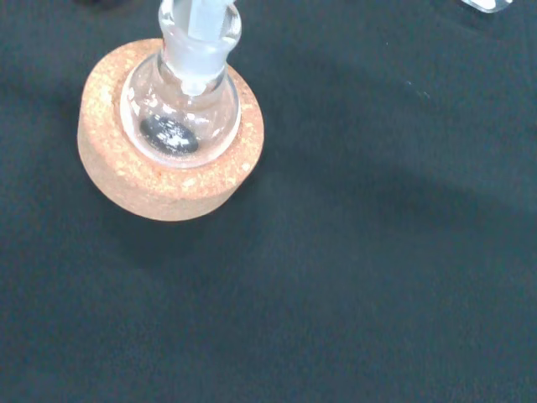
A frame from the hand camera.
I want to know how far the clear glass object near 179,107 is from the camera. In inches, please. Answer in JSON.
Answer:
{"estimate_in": 8.0}
